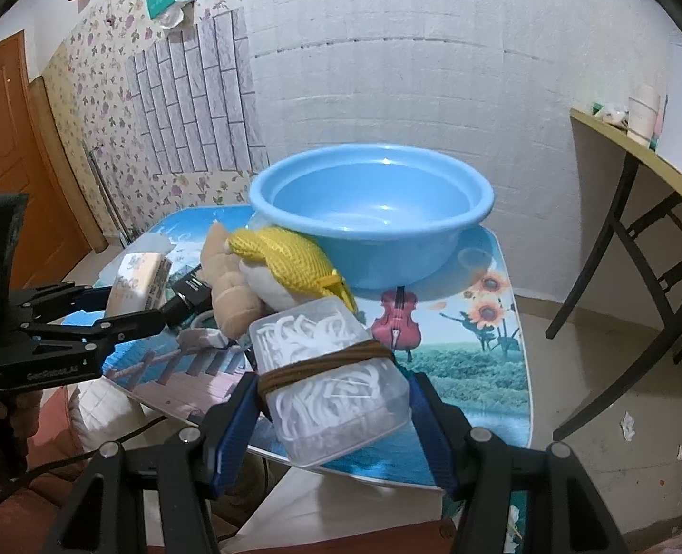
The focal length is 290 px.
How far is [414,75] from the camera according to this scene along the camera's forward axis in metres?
0.593

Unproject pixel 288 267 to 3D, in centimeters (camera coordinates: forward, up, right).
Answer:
(18.6, 0.6, -3.4)

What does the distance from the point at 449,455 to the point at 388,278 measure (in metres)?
0.208

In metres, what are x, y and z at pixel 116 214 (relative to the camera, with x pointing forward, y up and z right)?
(1.118, 0.338, -1.114)

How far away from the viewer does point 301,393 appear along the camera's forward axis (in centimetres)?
10.5

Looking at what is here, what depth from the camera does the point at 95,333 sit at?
0.402 feet

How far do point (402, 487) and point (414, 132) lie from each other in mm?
775

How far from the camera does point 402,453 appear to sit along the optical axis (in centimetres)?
16.7

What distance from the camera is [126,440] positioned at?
21.0cm

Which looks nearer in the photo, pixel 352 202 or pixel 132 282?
pixel 132 282

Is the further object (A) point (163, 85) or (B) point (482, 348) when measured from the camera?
(A) point (163, 85)

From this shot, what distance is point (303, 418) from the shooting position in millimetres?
97

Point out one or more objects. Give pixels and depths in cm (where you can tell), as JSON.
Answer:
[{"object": "blue basin", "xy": [371, 208], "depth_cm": 40.8}, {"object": "brown door", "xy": [1, 170]}]

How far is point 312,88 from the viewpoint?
696 millimetres

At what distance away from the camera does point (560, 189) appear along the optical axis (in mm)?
624

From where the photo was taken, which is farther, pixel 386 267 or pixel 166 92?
pixel 166 92

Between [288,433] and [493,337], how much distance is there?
21.4cm

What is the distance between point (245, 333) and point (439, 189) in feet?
0.951
